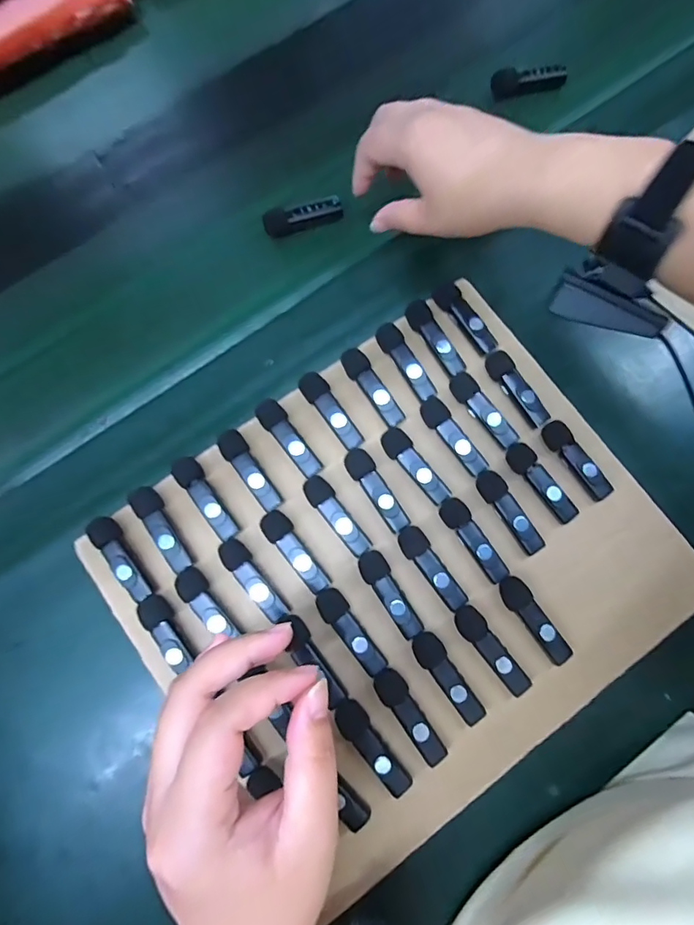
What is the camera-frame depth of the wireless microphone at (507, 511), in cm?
33.6
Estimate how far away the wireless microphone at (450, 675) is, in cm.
31.5
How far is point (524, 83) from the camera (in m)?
0.42
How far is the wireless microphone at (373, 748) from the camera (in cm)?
30.6
